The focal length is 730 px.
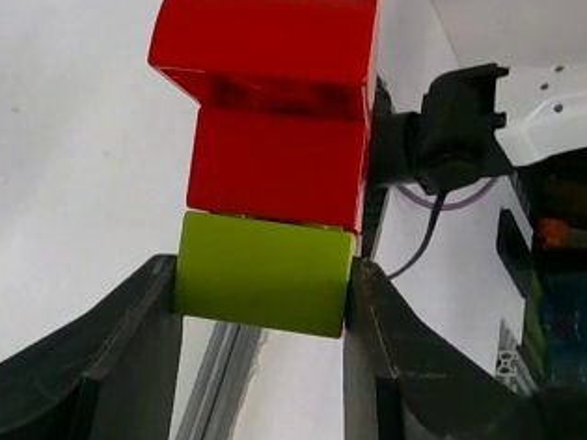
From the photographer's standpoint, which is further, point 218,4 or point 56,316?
point 56,316

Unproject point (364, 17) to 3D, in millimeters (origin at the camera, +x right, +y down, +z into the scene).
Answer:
(11, -32, 116)

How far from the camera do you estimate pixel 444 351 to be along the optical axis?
0.096m

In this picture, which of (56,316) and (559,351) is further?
(559,351)

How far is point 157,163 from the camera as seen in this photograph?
449 millimetres

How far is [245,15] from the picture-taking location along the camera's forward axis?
0.120 meters

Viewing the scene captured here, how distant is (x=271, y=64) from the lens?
117 mm

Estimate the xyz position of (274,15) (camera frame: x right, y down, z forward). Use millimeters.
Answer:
(-3, -33, 119)

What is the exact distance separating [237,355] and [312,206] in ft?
1.254

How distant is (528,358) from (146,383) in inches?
40.63

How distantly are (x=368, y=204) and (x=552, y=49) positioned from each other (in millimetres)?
355

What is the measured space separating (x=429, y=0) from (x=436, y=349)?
81.7cm

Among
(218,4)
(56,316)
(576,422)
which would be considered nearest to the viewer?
(576,422)

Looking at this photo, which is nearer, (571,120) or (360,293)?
(360,293)

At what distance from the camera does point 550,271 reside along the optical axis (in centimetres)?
434.5

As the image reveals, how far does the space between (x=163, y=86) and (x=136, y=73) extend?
0.93 inches

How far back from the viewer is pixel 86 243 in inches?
15.59

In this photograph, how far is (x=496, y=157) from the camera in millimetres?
560

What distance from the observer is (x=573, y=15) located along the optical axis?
0.823 m

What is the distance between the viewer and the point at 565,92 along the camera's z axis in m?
0.521

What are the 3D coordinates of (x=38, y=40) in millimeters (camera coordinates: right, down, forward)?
(-133, -94, 376)

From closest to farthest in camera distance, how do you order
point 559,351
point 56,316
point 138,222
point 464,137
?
point 56,316
point 138,222
point 464,137
point 559,351

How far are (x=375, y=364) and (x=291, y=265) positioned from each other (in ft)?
0.143
